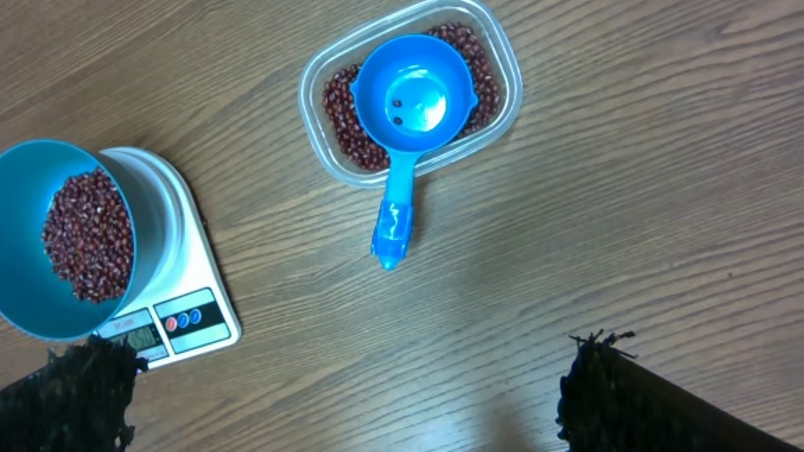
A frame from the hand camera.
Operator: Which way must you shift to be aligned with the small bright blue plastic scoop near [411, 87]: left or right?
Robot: Right!
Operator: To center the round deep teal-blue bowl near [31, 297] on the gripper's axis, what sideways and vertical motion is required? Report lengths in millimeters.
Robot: Move the gripper 295 millimeters left and 180 millimeters down.
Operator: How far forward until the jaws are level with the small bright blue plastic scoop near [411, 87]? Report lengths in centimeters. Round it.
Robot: Something like 30 centimeters.
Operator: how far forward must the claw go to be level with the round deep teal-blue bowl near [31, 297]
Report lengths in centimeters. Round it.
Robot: 26 centimeters in the pointing direction.
